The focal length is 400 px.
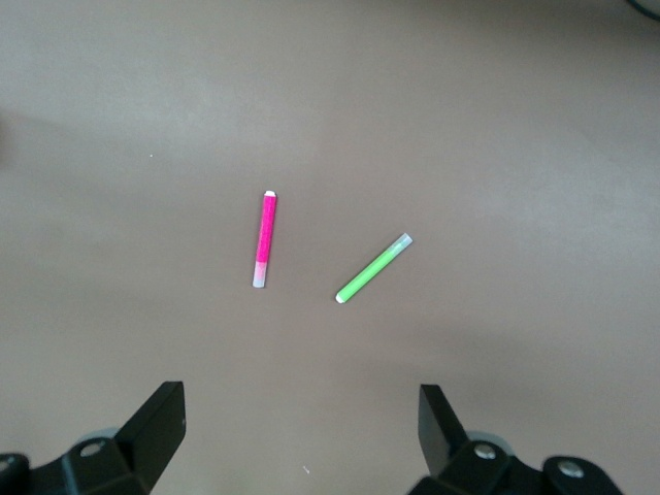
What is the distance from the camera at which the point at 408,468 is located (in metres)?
0.59

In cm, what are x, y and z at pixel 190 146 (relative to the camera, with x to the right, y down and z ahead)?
(-19.3, -13.9, 54.1)

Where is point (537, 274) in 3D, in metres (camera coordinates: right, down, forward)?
(0.288, 0.036, 0.556)

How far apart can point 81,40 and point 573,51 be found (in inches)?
25.65

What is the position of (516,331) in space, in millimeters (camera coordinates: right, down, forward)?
(262, 118, 566)

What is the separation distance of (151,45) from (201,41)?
0.07m

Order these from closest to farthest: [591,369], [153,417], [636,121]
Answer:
[153,417]
[636,121]
[591,369]

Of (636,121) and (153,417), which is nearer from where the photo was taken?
(153,417)

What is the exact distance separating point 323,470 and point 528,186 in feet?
1.67

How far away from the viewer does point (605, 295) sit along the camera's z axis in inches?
22.00

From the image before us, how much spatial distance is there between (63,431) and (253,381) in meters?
0.30

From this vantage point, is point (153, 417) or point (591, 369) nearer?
point (153, 417)

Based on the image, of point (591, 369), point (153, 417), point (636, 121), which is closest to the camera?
point (153, 417)

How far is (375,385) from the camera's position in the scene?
578mm

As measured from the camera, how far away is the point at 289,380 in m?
0.58

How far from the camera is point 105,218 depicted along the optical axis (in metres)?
0.55

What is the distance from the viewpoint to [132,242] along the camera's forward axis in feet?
1.83

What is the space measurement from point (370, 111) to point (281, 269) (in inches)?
9.72

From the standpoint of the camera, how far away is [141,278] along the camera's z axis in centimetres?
56.3

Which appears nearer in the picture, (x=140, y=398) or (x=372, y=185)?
(x=372, y=185)

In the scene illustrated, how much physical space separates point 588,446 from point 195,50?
2.599 ft

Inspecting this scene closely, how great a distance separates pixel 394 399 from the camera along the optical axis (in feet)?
1.91

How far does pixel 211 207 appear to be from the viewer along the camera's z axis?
0.55 metres
